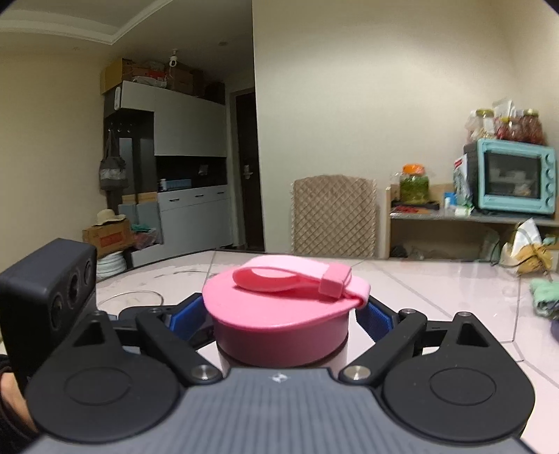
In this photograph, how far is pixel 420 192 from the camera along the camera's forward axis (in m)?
1.070

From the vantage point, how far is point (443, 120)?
1047 millimetres

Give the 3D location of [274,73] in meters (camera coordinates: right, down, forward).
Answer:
(-0.037, -0.983, 1.362)

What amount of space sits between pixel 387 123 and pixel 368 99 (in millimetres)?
164

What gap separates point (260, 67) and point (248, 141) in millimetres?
1769

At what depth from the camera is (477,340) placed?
0.224 ft

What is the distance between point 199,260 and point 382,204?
0.960 metres

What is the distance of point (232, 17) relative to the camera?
61.06 inches

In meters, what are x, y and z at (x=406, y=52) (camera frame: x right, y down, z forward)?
(0.679, -0.991, 1.025)

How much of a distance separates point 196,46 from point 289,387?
2758mm

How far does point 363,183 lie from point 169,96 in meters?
2.131

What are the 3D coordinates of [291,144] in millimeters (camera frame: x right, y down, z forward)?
(61, -522, 1427)

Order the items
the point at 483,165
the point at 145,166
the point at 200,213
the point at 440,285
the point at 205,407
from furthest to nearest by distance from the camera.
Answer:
the point at 200,213
the point at 145,166
the point at 483,165
the point at 440,285
the point at 205,407

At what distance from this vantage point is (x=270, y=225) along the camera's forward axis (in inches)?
62.63

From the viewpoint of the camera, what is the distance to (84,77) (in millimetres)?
1516

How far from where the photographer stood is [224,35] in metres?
1.822

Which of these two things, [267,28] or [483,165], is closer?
[483,165]

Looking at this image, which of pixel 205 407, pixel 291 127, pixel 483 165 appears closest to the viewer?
pixel 205 407

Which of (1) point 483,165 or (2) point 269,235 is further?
(2) point 269,235

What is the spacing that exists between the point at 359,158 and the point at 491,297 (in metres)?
1.069

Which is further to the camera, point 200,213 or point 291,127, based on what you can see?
point 200,213

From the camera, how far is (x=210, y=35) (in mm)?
1775

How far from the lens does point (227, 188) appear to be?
10.461 feet
